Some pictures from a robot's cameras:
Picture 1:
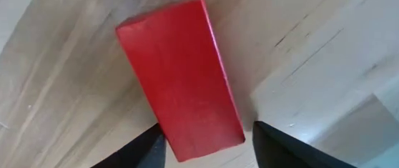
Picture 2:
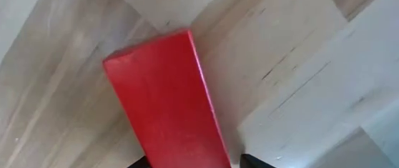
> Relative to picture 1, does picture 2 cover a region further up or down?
up
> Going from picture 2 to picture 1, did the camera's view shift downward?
yes
